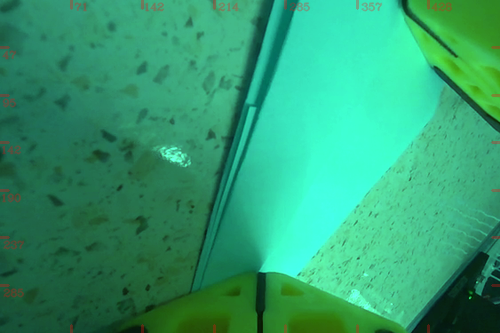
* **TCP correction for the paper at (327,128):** 0.7 inches right, 1.6 inches up
